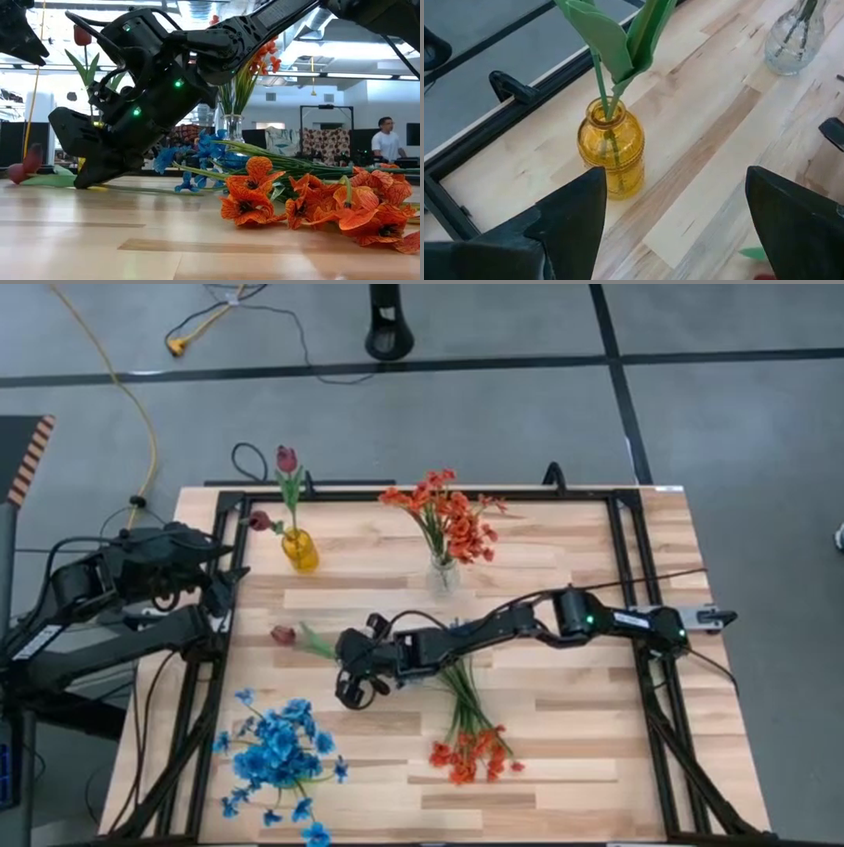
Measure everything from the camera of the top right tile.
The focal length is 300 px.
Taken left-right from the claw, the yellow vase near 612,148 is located 4 centimetres to the left.
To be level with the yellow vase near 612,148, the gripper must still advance 15 centimetres.
